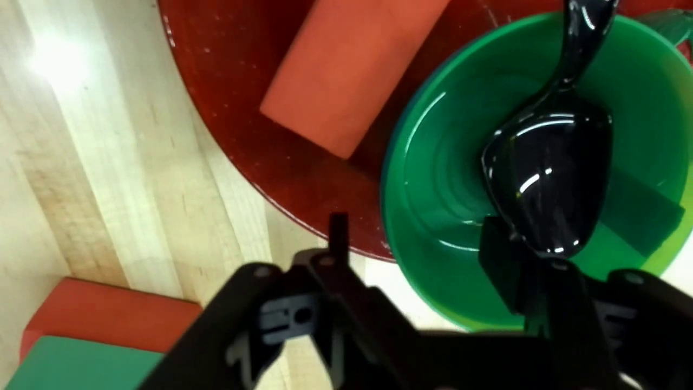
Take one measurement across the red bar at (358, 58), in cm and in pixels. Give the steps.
True size: about 3.7 cm
Edge pixels: (302, 23), (398, 83)
Size in pixels = sqrt((398 - 302)^2 + (83 - 23)^2) = 113 px
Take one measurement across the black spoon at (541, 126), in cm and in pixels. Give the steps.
True size: about 4.5 cm
Edge pixels: (502, 124), (612, 130)
Size in pixels = sqrt((612 - 502)^2 + (130 - 124)^2) = 110 px
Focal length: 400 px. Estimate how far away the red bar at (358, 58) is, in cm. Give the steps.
Distance from the camera = focal length * true size / size in pixels = 400 * 3.7 / 113 = 13.1 cm
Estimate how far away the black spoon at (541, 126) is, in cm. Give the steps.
Distance from the camera = focal length * true size / size in pixels = 400 * 4.5 / 110 = 16.4 cm
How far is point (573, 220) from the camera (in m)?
0.162
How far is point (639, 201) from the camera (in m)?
0.160
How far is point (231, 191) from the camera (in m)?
0.198
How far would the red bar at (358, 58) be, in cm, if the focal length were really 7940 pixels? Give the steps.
Distance from the camera = focal length * true size / size in pixels = 7940 * 3.7 / 113 = 260.0 cm
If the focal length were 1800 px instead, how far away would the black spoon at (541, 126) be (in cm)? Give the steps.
Distance from the camera = focal length * true size / size in pixels = 1800 * 4.5 / 110 = 73.6 cm
